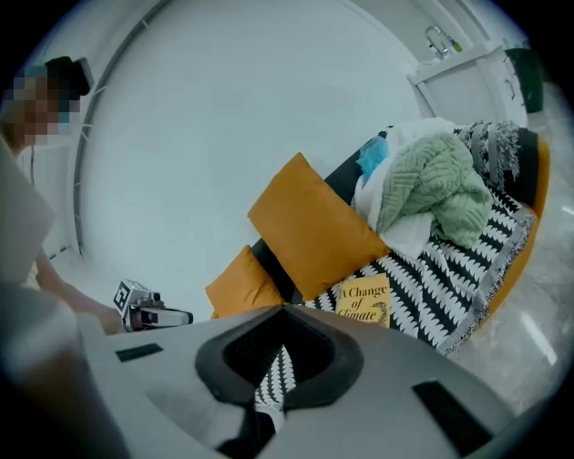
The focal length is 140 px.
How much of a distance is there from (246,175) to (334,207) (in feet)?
1.37

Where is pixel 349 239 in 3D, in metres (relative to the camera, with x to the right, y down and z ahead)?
(0.197, 0.032, 0.411)

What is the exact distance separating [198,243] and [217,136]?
0.57 m

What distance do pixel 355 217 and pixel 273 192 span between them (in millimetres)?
318

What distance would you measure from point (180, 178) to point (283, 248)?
2.129 ft

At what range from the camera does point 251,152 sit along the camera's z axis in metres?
0.57

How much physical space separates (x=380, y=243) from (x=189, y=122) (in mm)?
996

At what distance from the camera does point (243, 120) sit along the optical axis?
52.3 centimetres

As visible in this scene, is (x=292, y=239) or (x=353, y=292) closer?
(x=353, y=292)

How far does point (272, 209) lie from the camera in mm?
540

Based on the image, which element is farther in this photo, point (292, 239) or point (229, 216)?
point (229, 216)

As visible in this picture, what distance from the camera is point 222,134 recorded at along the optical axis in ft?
1.78

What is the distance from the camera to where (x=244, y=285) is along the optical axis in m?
0.57

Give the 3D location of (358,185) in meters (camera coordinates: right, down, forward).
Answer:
(0.247, -0.154, 0.435)

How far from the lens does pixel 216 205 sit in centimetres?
63.8

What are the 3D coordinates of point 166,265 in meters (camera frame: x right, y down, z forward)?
(-0.839, 0.244, 0.755)

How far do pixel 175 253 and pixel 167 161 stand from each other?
55.0 cm

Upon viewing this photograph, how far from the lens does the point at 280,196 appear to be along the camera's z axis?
0.52m

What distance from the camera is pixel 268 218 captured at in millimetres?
554

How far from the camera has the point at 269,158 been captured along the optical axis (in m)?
0.58

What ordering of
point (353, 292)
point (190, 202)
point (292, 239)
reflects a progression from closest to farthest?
1. point (353, 292)
2. point (292, 239)
3. point (190, 202)

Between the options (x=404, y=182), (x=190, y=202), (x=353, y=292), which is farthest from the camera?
(x=190, y=202)
